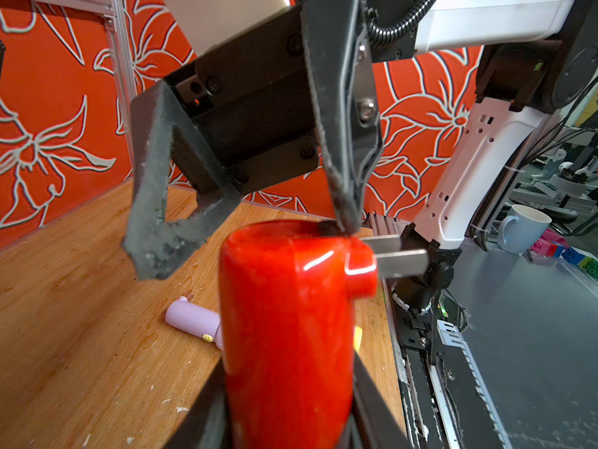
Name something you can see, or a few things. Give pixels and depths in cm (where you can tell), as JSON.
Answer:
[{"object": "plug", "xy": [361, 263], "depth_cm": 6.4}, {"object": "red flashlight", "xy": [283, 331]}]

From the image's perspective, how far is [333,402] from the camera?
0.06 metres

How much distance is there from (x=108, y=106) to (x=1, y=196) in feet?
1.02

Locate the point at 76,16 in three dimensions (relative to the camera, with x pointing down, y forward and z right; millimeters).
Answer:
(-416, 505, -477)

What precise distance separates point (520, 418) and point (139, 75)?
1004mm

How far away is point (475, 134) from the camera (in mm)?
334

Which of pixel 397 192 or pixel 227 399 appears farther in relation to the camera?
pixel 397 192

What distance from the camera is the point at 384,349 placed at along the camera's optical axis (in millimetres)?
409

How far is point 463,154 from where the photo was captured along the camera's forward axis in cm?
34.9

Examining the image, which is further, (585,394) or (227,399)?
(585,394)

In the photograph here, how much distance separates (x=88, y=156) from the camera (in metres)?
0.60

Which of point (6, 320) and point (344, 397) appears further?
point (6, 320)

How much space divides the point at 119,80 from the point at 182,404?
73.6 cm

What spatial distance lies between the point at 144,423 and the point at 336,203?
1.160ft

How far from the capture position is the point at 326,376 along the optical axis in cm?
6.2

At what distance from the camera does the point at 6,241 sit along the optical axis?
46.0 cm

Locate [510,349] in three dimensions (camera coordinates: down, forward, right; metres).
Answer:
(0.198, 0.446, 0.358)

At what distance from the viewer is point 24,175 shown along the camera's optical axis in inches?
18.72
